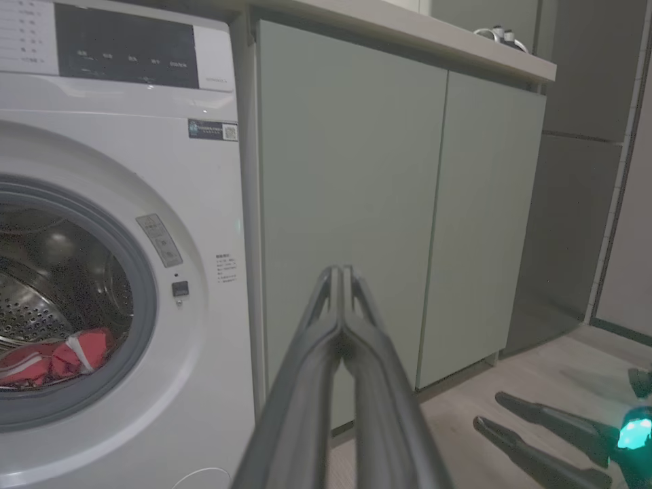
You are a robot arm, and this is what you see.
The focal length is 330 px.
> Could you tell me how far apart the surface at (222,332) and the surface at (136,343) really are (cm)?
around 12.4 cm
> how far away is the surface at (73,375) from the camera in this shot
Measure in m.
around 0.527 m
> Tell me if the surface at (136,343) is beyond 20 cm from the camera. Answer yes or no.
yes
